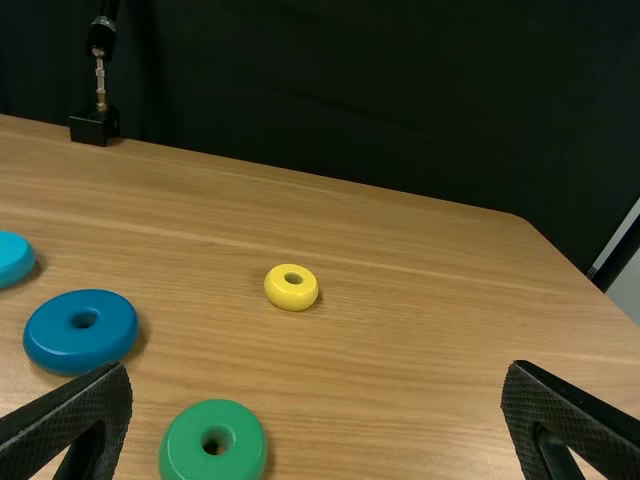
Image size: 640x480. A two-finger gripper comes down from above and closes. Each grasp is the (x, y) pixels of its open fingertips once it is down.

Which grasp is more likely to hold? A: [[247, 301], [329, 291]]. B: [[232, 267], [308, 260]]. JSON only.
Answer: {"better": "A", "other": "misses"}

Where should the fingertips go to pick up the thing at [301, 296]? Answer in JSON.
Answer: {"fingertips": [[252, 283], [326, 302]]}

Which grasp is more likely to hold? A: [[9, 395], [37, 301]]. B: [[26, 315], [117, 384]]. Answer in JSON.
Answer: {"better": "B", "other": "slips"}

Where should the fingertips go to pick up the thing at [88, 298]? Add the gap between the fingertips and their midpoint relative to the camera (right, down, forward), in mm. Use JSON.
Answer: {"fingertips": [[4, 354], [153, 325]], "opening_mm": 88, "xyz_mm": [-156, 66, 263]}

